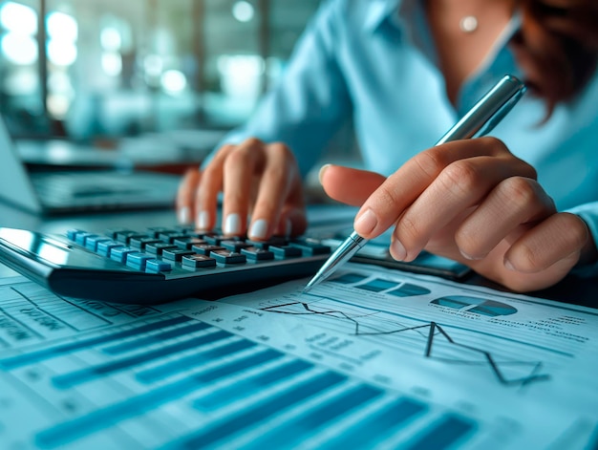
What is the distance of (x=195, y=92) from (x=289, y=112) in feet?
10.2

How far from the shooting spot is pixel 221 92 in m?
3.90

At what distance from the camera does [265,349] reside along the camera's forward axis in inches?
9.3

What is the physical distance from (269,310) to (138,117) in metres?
2.29

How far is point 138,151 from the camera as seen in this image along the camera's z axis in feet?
4.49

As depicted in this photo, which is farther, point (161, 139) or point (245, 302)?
point (161, 139)

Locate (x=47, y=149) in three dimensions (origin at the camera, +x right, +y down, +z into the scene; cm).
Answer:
(-57, -17, 117)

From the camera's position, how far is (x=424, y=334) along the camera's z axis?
0.26 metres

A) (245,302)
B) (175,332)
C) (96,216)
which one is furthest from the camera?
(96,216)

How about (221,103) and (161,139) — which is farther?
(221,103)

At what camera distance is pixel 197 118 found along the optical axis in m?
3.81

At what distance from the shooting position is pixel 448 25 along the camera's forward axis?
83cm

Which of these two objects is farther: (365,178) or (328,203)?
(328,203)

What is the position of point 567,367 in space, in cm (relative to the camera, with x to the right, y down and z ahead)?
(12, 6, 23)

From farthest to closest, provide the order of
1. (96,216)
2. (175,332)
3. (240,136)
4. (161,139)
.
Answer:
(161,139)
(240,136)
(96,216)
(175,332)

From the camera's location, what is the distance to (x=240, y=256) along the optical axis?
35 centimetres

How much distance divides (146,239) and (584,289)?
1.07 feet

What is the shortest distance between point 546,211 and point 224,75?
383cm

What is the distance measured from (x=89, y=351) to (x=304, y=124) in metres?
0.72

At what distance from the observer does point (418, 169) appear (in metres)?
0.33

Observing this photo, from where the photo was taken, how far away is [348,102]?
984 millimetres

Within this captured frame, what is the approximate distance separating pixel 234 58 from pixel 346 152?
1.67m

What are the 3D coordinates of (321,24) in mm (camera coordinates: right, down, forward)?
(41, -365, 942)
